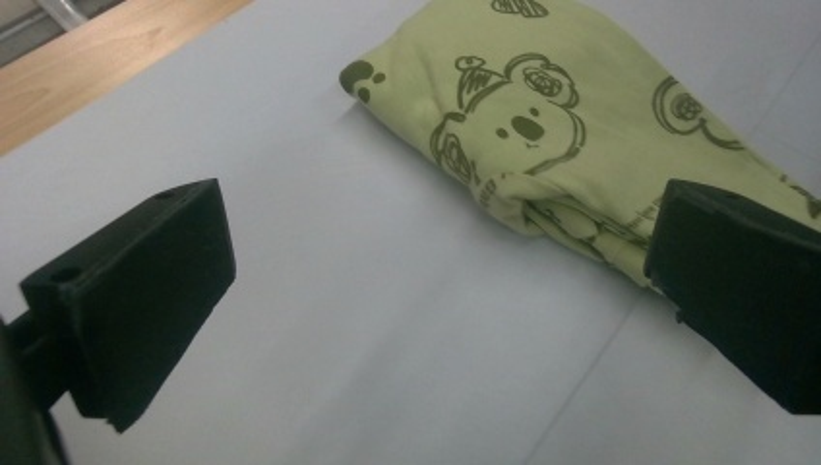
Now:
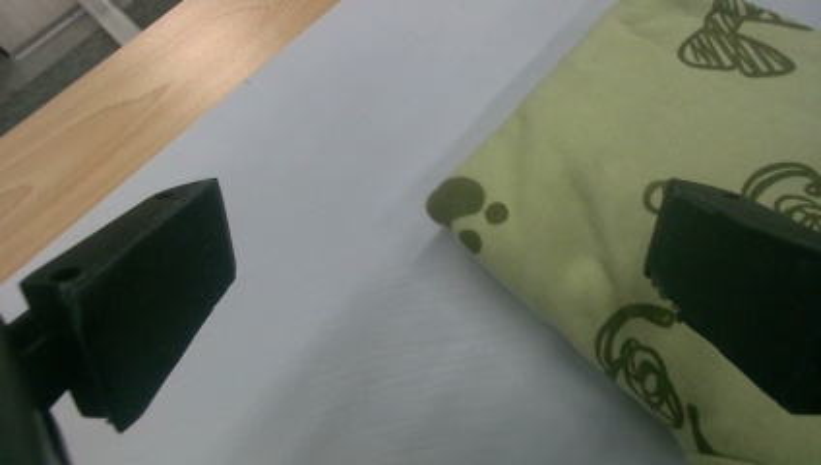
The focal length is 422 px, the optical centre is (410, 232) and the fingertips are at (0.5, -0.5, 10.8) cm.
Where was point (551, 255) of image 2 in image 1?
[407, 97]
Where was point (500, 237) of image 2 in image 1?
[380, 90]
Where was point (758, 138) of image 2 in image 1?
[522, 42]
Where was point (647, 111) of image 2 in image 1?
[467, 28]
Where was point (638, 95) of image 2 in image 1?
[464, 21]
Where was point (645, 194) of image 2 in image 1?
[456, 61]
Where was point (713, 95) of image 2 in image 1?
[504, 23]
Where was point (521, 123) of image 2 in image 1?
[398, 35]
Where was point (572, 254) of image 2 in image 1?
[418, 95]
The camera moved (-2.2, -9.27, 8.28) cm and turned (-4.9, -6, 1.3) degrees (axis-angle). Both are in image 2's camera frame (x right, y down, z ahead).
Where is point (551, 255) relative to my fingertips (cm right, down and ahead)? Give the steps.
Match in image 1: (407, 97)
Lens distortion: small
Corrected for the turn = (407, 97) rotated by (4.9, 6, -1.3) degrees = (448, 55)
Disparity in y = 55 - 255 = -200 px
Pixels from centre = 55 - 232 = -177 px
Depth = (focal length · move down - pixels from centre · move ahead) / disparity = (422 · (-9.27) - (-177) · 8.28) / (-200) = (-3911.94 - (-1465.56)) / (-200) = -2446.38 / (-200) = 12.2 cm
Right of the camera = (x - centre x) · depth / focal length = (551 - 410) · 12.2 / 422 = 4.1 cm
Down from the camera = (y - centre y) · depth / focal length = (255 - 232) · 12.2 / 422 = 0.7 cm
Offset = (right, down, depth) - fingertips = (4.1, 0.7, 12.2) - (0.5, -0.5, 10.8) = (3.6, 1.2, 1.4) cm
Would the fingertips close on that exact spot? maybe
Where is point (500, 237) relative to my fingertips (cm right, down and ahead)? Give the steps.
Match in image 1: (380, 90)
Lens distortion: small
Corrected for the turn = (380, 90) rotated by (4.9, 6, -1.3) degrees = (420, 49)
Disparity in y = 49 - 237 = -188 px
Pixels from centre = 49 - 232 = -183 px
Depth = (focal length · move down - pixels from centre · move ahead) / disparity = (422 · (-9.27) - (-183) · 8.28) / (-188) = (-3911.94 - (-1515.24)) / (-188) = -2396.7 / (-188) = 12.7 cm
Right of the camera = (x - centre x) · depth / focal length = (500 - 410) · 12.7 / 422 = 2.7 cm
Down from the camera = (y - centre y) · depth / focal length = (237 - 232) · 12.7 / 422 = 0.2 cm
Offset = (right, down, depth) - fingertips = (2.7, 0.2, 12.7) - (0.5, -0.5, 10.8) = (2.2, 0.7, 1.9) cm
Would the fingertips close on that exact spot? no
